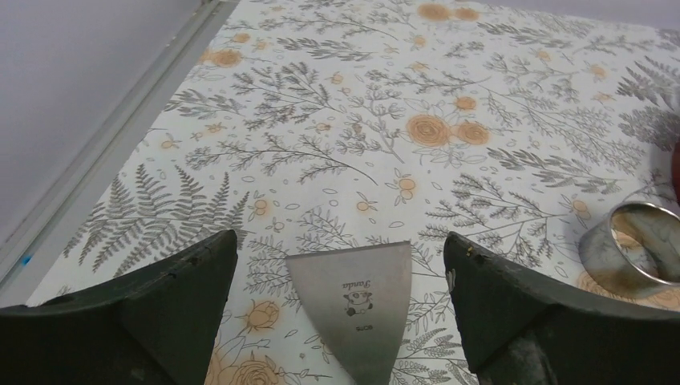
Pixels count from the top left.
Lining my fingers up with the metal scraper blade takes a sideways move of 0.8 centimeters right.
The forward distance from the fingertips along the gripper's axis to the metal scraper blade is 2.3 centimeters.
